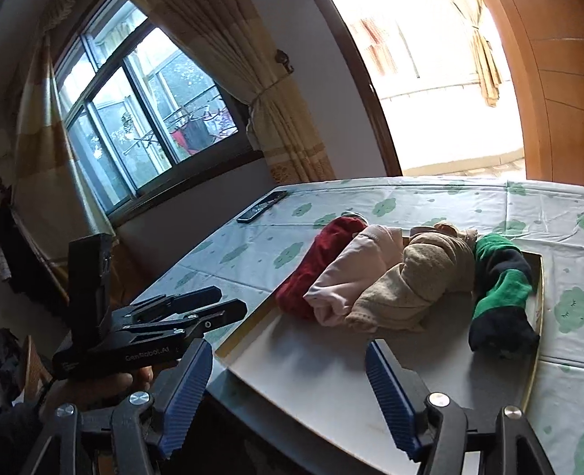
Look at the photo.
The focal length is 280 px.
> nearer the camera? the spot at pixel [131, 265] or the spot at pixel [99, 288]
The spot at pixel [99, 288].
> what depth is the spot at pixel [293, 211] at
661 millimeters.
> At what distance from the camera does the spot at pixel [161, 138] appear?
1571 millimeters.
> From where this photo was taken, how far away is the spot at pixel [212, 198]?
1522 millimeters.
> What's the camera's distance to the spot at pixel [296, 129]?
1162 millimeters.
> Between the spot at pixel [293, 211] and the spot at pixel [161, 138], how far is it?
1373 millimeters.
